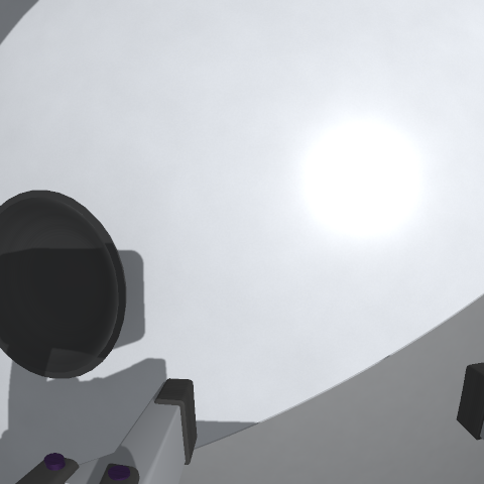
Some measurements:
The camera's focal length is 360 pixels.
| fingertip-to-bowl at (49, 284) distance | 137 mm. |
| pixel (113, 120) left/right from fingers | Left by 93 mm. |
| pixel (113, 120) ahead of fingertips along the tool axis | 46 mm. |
